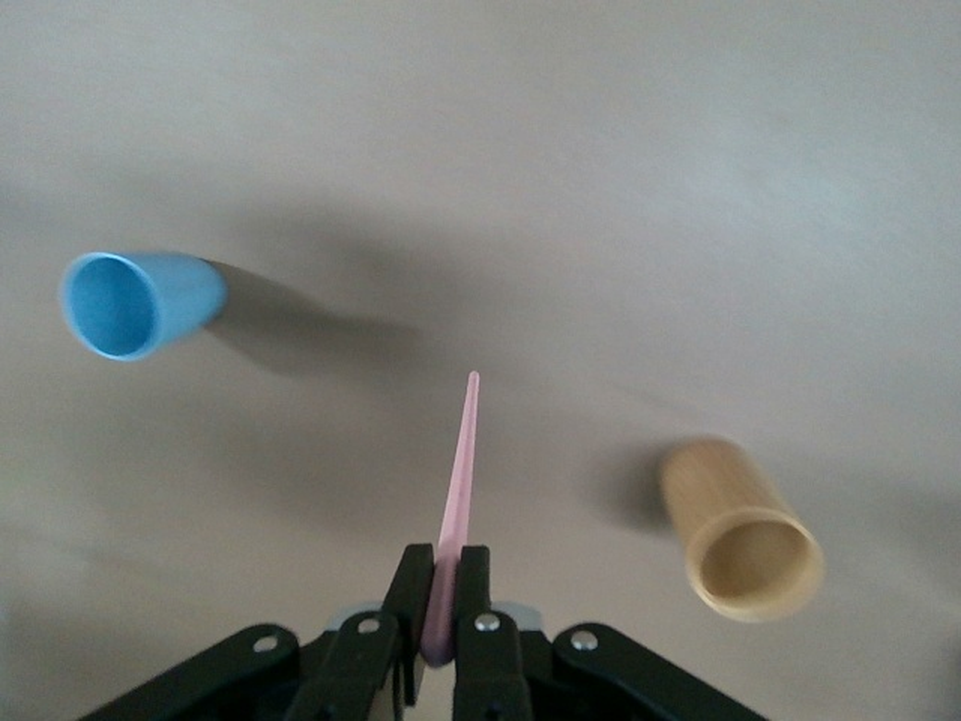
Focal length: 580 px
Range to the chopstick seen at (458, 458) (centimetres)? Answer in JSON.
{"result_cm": 20.9}
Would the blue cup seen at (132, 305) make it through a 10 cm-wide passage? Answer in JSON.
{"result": true}
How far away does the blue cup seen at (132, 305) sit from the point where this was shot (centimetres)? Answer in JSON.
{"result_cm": 47.8}
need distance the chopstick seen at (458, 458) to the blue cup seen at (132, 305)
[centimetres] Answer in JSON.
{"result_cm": 39.9}
